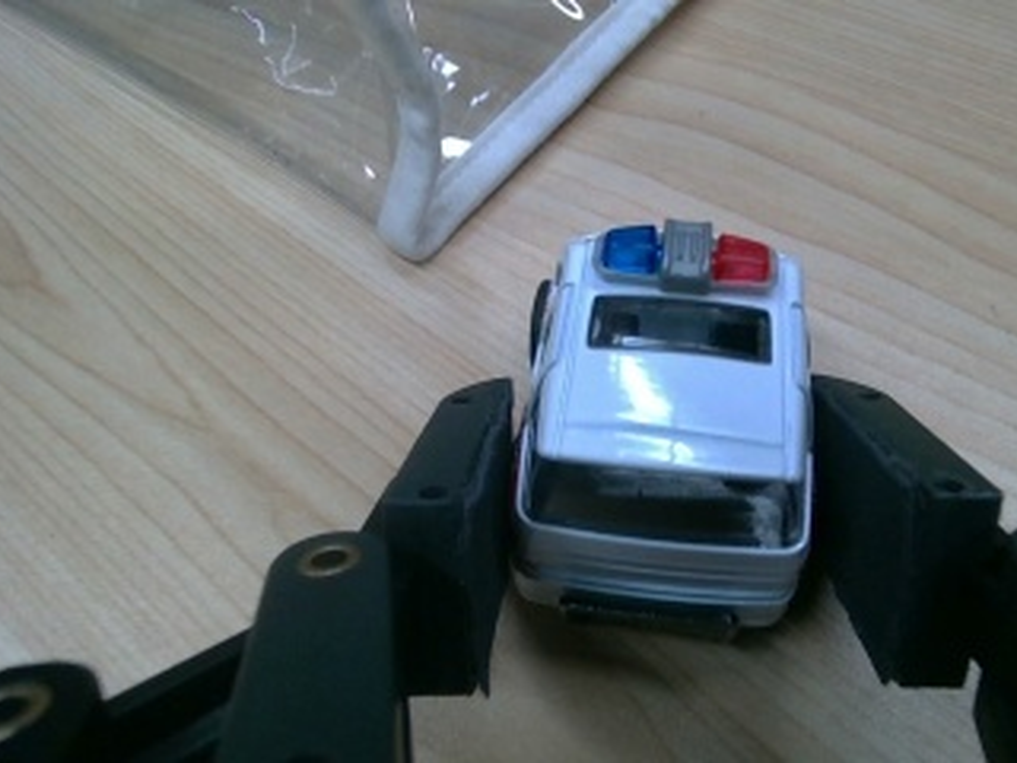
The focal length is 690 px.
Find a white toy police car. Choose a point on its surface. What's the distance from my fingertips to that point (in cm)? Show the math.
Where the fingertips would meet: at (657, 421), depth ≈ 11.2 cm
White toy police car: at (668, 341), depth ≈ 8.7 cm
Forward = object depth - fingertip depth = 8.7 - 11.2 = -2.5 cm
Right of the fingertips ≈ 0.0 cm
Down from the fingertips ≈ -1.2 cm
Straight-line distance = sqrt(forward^2 + right^2 + down^2) = sqrt((-2.5)^2 + 0.0^2 + (-1.2)^2) = 2.8 cm
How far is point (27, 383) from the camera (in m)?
0.126
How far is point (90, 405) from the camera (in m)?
0.123
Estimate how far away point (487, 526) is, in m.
0.076
